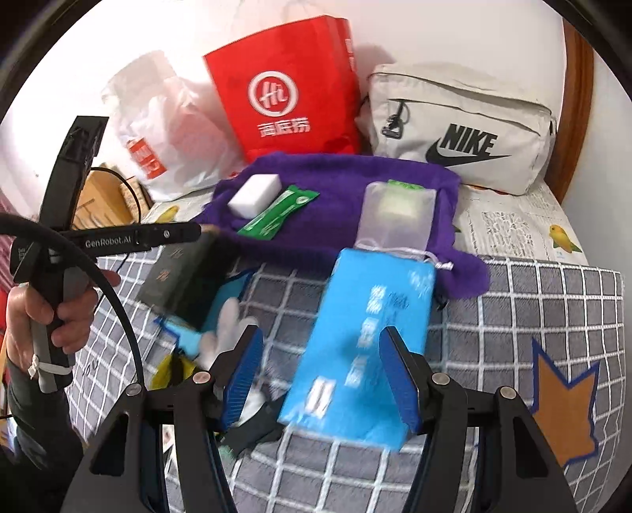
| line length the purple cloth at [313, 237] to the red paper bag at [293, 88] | 10 inches |
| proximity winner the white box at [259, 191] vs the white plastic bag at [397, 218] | the white plastic bag |
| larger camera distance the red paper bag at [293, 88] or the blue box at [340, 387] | the red paper bag |
